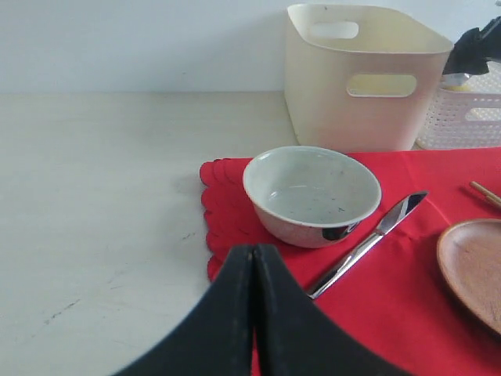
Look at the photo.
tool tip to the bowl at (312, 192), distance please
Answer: 11.5 in
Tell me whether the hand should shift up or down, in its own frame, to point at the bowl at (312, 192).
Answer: down
